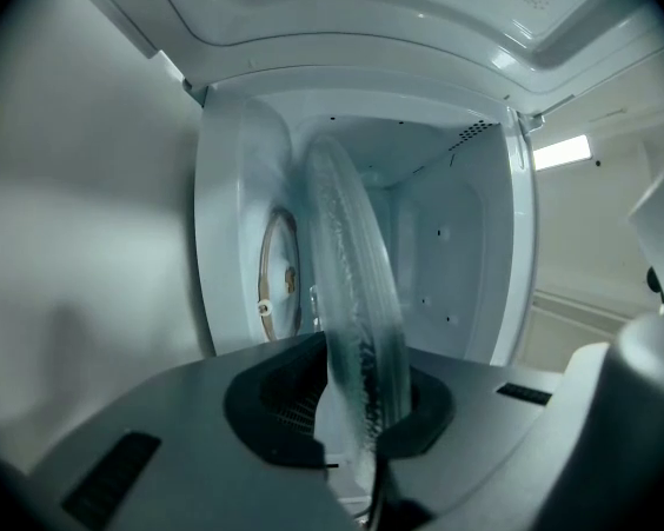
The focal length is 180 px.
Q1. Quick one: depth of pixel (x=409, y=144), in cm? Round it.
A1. 14 cm.

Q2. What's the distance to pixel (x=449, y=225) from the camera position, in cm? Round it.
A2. 18 cm.

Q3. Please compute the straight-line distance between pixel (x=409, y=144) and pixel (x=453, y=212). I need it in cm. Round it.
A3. 9 cm.

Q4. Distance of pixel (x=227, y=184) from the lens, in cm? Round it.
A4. 8 cm.

